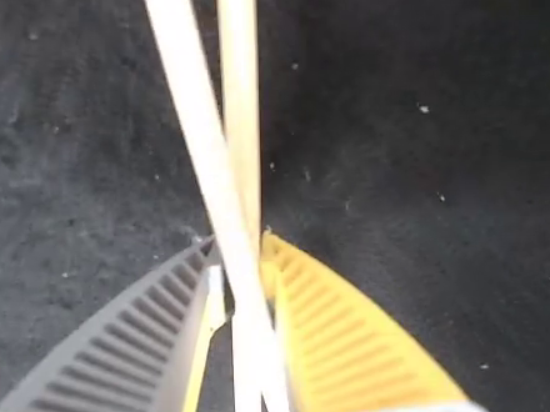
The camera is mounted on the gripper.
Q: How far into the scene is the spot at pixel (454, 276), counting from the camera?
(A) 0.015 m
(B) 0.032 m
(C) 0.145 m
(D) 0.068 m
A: C
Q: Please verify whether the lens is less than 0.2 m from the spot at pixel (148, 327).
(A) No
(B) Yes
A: B
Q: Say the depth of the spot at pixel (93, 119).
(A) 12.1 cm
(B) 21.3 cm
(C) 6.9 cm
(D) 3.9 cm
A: A
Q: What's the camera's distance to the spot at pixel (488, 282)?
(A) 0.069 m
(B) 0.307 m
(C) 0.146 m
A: C
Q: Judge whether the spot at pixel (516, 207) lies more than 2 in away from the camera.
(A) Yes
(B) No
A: A
